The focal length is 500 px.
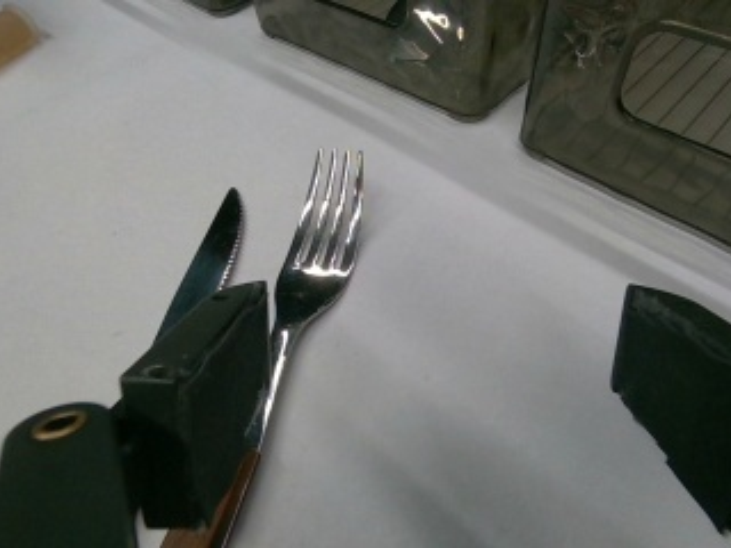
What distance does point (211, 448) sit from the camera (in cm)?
7.1

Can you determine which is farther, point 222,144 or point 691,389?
point 222,144

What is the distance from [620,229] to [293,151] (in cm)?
13.3

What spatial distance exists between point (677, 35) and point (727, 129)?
7.7 cm

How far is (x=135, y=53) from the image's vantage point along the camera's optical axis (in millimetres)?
283

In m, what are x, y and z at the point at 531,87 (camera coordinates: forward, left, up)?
(0.177, -0.060, 0.068)

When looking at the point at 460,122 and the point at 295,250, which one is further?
the point at 460,122

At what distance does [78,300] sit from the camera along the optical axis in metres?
0.176

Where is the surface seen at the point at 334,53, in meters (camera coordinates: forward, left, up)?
(0.246, 0.015, 0.109)

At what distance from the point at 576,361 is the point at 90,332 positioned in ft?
0.505

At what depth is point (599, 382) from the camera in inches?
5.37

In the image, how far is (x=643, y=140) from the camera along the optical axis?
158mm

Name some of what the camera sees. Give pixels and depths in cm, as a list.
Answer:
- fork (323, 240): 17.8 cm
- knife (209, 259): 17.9 cm

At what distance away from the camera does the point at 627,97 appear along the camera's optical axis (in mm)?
155

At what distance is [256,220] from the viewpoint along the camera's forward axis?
191 millimetres

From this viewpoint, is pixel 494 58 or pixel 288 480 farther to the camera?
pixel 494 58

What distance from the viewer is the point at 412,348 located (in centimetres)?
15.0

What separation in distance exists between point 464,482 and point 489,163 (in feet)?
0.403
